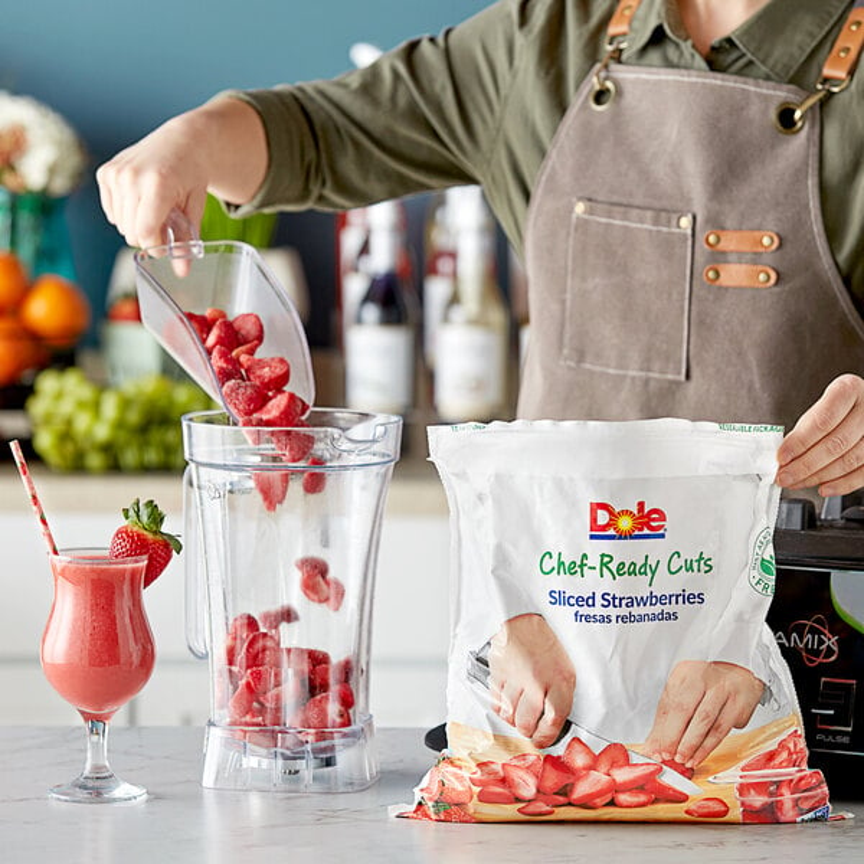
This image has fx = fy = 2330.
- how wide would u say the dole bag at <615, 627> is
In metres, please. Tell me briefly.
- 0.3 metres, roughly.
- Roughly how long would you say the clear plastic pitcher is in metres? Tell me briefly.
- Roughly 0.3 metres at its longest.
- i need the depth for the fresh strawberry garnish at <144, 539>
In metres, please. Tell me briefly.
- Approximately 1.8 metres.
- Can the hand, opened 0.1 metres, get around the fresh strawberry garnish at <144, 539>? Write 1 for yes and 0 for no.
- 1
